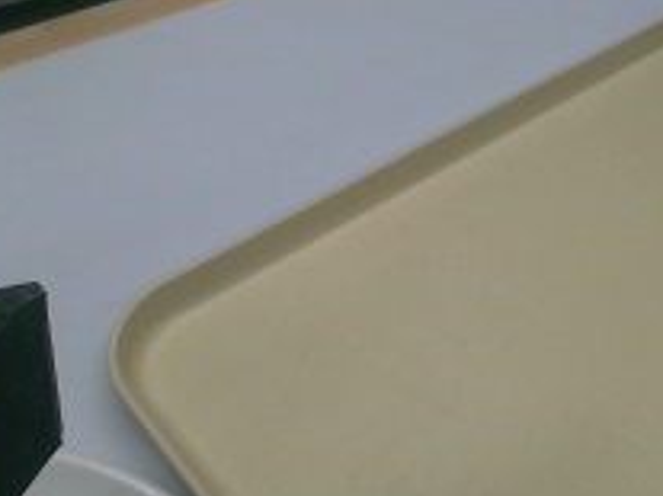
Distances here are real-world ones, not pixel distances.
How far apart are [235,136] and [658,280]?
0.627ft

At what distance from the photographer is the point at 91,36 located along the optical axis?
0.45 meters

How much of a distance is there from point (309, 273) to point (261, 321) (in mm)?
27

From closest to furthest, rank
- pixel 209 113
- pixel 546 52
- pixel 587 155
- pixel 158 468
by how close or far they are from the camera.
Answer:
1. pixel 158 468
2. pixel 587 155
3. pixel 209 113
4. pixel 546 52

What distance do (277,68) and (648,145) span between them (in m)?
0.19

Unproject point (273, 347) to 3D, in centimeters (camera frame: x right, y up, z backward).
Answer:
(-1.9, -3.2, -22.5)

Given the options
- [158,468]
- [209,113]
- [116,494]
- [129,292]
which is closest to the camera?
[116,494]

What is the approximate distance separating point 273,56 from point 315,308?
0.20m

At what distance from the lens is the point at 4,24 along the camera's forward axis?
1613 mm

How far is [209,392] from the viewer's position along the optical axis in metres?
0.21

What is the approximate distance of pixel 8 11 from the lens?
161.4 centimetres

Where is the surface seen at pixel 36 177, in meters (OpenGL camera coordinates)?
(-0.130, 0.031, -0.306)

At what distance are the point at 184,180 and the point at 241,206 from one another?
0.03m

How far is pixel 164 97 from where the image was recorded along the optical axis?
35.7 cm

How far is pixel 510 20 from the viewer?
0.42 meters

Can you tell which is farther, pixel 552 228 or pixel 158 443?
pixel 552 228

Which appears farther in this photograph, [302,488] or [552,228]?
[552,228]

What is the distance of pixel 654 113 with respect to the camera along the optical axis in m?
0.33

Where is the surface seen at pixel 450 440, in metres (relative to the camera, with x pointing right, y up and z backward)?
(0.034, -0.055, -0.198)

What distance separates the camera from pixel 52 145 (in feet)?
1.07

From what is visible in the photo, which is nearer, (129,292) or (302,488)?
(302,488)

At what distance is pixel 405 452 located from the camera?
195 millimetres

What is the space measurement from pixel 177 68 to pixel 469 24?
172 mm
